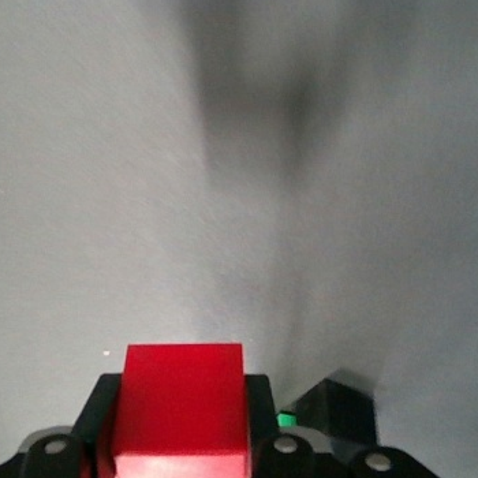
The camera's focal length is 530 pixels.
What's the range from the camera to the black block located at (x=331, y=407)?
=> 282 millimeters.
